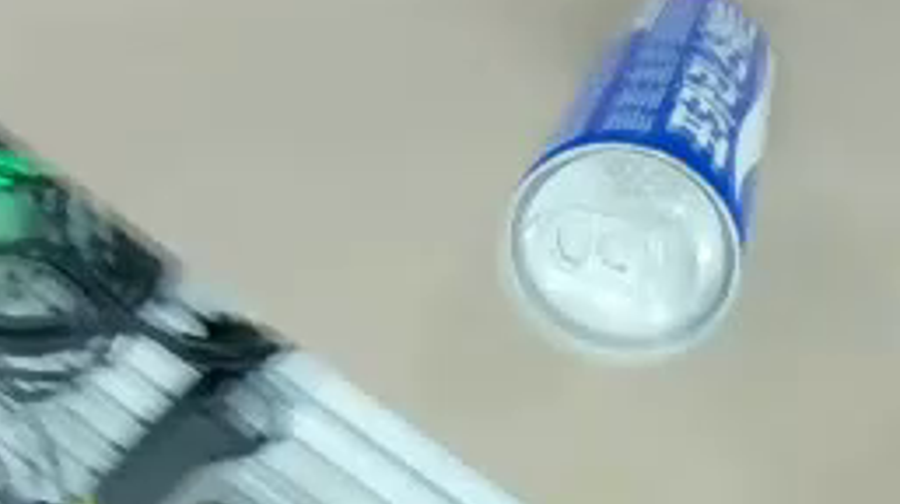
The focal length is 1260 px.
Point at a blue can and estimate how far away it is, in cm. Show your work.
Position in the image: (642, 183)
Opposite edges: (569, 114), (750, 234)
Size in pixels = √((750 - 569)² + (234 - 114)²) = 217 px
Actual size ≈ 4.7 cm
Depth = focal length × actual size / size in pixels = 1260 × 4.7 / 217 = 27.3 cm
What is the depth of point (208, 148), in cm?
43.8
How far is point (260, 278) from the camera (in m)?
0.458
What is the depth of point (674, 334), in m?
0.278
